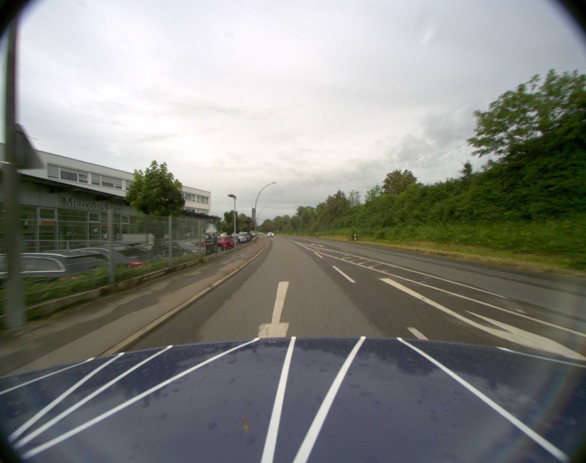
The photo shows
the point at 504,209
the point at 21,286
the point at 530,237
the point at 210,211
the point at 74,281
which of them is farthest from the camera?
the point at 210,211

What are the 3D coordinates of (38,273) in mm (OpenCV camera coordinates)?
(-4663, 729, 3749)

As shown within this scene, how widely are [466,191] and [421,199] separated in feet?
13.0

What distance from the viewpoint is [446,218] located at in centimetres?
1485

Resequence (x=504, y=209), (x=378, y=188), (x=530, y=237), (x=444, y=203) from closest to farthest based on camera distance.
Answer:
(x=530, y=237) < (x=504, y=209) < (x=444, y=203) < (x=378, y=188)

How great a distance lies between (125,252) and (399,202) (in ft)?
77.7

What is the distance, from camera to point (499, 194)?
11.7m

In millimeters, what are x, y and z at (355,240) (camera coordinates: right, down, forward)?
(7897, 882, 26404)

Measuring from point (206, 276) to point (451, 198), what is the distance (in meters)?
18.0

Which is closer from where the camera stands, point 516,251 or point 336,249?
point 516,251

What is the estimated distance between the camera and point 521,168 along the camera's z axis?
414 inches

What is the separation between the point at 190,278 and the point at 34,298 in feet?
12.3

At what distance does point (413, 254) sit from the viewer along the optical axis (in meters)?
13.7

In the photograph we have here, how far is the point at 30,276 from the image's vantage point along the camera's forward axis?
3606 millimetres

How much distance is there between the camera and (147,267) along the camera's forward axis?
6885 millimetres

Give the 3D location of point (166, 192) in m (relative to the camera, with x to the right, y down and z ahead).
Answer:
(-6.18, -1.99, 9.96)

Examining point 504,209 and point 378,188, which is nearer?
point 504,209

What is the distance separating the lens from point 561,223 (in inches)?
358

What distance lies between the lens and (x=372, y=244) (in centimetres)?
2106

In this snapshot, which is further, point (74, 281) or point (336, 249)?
point (336, 249)

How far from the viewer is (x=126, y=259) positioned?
565cm

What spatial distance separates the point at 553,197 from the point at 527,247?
9.60 feet

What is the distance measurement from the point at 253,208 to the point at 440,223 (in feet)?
172
